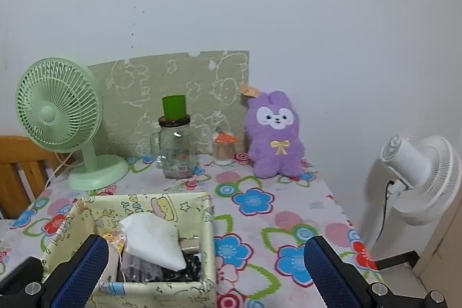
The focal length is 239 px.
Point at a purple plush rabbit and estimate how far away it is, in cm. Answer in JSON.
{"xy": [276, 134], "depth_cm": 52.2}
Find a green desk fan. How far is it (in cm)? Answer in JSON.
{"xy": [60, 112], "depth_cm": 40.0}
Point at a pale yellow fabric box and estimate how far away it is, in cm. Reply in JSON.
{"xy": [169, 300], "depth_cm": 19.8}
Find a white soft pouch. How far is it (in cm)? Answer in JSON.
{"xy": [152, 239], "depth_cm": 26.5}
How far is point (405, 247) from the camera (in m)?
0.900
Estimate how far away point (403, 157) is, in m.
0.480
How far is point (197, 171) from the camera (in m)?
0.587
